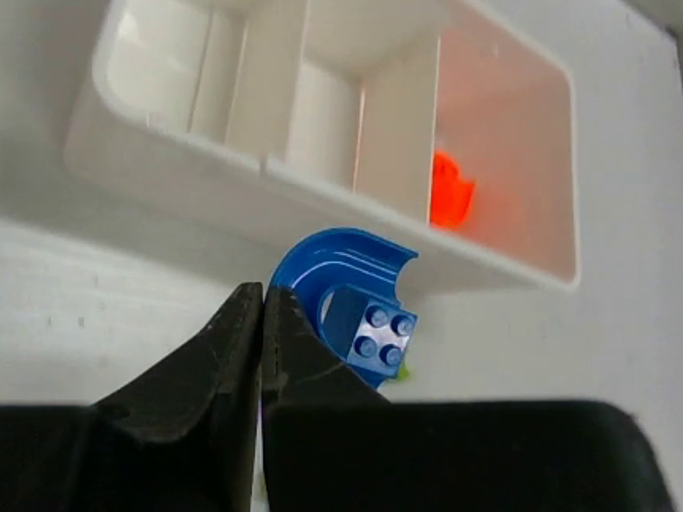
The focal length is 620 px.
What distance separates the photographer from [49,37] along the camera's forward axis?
27.6 centimetres

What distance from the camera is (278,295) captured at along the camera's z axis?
0.437ft

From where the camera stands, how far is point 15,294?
24.9cm

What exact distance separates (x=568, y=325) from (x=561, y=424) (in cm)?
48.8

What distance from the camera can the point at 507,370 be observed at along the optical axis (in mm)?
437

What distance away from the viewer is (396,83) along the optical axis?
1.195 ft

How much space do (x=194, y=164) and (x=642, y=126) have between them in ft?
1.847

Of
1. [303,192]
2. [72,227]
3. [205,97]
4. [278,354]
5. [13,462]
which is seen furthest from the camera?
[205,97]

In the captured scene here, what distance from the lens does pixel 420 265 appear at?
1.005ft

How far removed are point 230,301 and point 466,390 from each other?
1.011 feet

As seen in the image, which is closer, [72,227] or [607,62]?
[72,227]

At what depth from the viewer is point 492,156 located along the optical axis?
40.1 cm

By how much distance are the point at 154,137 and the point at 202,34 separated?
147mm

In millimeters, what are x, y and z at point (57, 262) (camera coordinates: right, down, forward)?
(-124, 3, 262)

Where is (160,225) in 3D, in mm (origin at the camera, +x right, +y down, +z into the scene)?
(-87, -15, 294)

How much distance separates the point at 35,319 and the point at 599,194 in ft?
1.578

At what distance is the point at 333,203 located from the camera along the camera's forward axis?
0.804 feet

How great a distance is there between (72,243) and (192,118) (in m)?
0.090

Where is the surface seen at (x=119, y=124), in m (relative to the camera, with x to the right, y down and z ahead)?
(-0.073, -0.043, 0.197)

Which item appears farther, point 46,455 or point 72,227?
point 72,227

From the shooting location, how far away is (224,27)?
0.334m

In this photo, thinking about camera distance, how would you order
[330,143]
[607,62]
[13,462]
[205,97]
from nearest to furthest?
[13,462] → [205,97] → [330,143] → [607,62]

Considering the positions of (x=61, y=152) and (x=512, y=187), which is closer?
(x=61, y=152)
